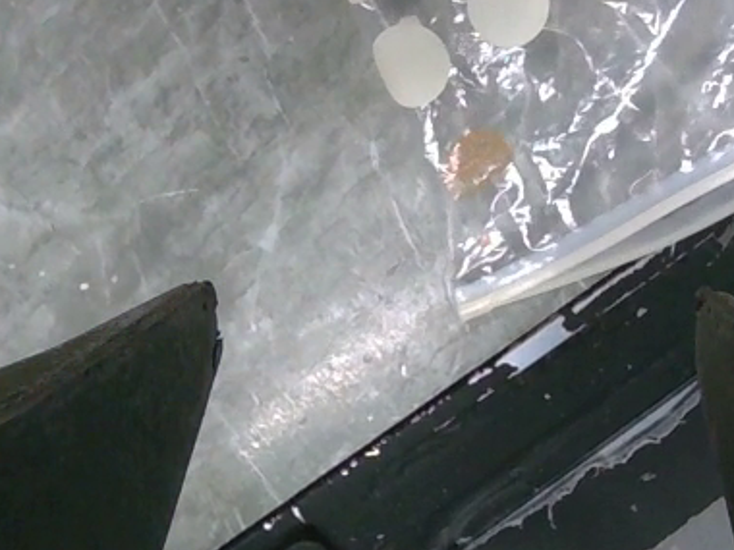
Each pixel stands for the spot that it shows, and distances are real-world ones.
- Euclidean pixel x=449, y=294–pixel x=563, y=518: 4 inches
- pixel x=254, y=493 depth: 14 inches
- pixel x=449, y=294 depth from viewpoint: 13 inches
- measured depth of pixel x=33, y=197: 13 inches
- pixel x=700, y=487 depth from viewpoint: 14 inches
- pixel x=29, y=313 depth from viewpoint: 13 inches
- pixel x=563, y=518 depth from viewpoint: 14 inches
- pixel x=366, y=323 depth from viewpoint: 13 inches
